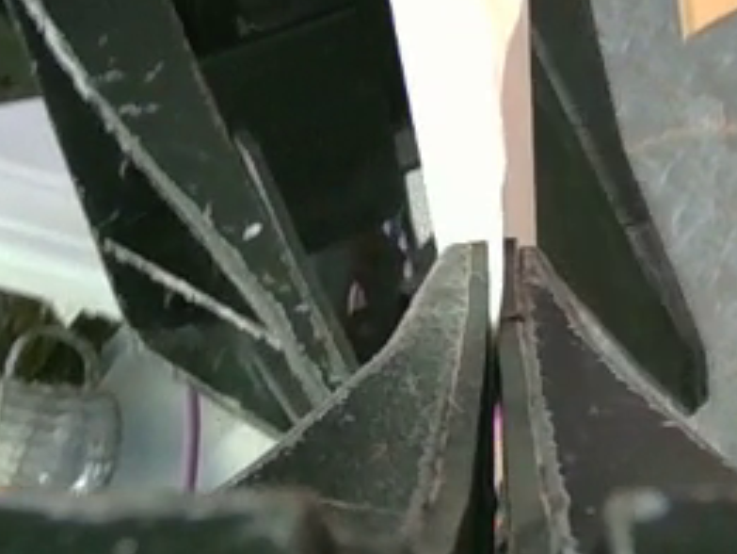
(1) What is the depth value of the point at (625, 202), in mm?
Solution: 196 millimeters or so.
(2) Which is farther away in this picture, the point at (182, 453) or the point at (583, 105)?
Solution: The point at (182, 453) lies farther out.
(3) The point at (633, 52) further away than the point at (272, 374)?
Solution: yes
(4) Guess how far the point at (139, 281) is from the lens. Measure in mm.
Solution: Roughly 225 millimeters from the viewpoint.
